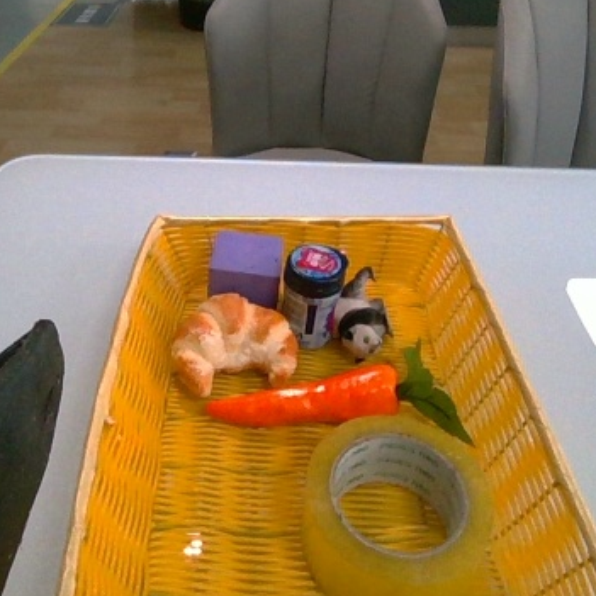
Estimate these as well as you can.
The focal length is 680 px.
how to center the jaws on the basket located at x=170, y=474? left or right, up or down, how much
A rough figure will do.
It needs 3 inches to the left and 12 inches down.

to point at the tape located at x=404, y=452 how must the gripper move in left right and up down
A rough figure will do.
Translate 3 inches to the right and 11 inches down.

